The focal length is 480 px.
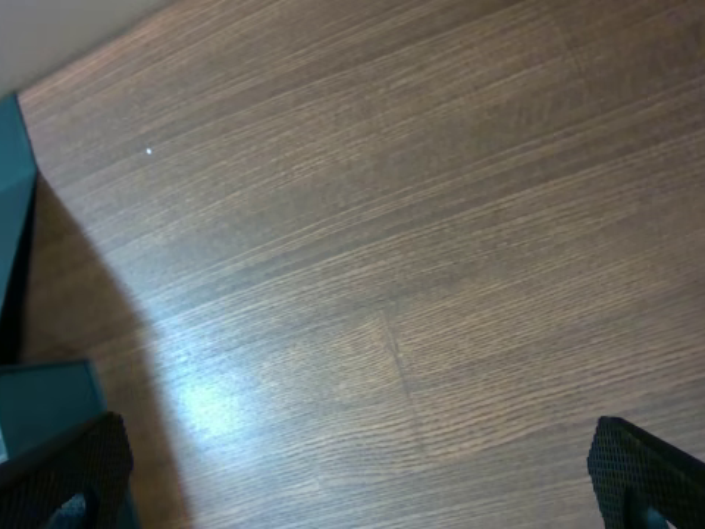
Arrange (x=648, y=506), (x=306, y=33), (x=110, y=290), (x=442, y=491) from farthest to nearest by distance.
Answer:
(x=110, y=290) → (x=306, y=33) → (x=442, y=491) → (x=648, y=506)

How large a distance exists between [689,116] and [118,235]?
39.5 cm

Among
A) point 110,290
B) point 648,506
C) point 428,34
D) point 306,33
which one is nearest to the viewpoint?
point 648,506

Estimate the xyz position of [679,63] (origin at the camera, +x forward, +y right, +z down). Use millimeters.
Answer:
(277, 195, -120)

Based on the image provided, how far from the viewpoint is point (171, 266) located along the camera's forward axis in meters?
0.354

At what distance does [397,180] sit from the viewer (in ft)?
1.034

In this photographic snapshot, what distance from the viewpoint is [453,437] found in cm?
29.2

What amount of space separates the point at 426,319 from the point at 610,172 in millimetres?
142

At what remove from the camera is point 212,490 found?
330mm

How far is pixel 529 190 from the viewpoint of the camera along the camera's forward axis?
0.293 m

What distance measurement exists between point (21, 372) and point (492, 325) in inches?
11.87

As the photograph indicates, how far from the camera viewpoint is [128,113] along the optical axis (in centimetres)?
37.6

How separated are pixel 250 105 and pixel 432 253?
0.172 metres

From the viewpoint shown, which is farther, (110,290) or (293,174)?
(110,290)

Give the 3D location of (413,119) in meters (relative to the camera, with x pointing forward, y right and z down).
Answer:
(0.316, 0.041, -0.096)

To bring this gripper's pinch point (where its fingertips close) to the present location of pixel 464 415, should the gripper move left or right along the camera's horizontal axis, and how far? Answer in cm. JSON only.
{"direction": "right", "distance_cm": 6.8}

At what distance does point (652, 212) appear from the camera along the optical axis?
27.4cm

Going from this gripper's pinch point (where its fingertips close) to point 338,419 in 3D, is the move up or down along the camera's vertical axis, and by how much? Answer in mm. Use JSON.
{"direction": "down", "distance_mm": 67}

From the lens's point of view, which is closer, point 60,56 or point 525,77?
point 525,77

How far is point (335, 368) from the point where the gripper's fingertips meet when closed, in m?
0.223

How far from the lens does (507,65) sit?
303mm

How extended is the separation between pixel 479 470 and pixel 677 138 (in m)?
0.230

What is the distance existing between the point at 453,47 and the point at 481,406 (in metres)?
0.232

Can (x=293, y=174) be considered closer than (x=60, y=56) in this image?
Yes

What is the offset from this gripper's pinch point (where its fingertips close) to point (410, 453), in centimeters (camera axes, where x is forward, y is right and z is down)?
(20.3, 3.5, 8.4)

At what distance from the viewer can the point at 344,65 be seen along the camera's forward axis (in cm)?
33.2

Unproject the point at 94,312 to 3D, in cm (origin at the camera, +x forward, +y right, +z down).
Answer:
(36.8, -19.8, 3.7)
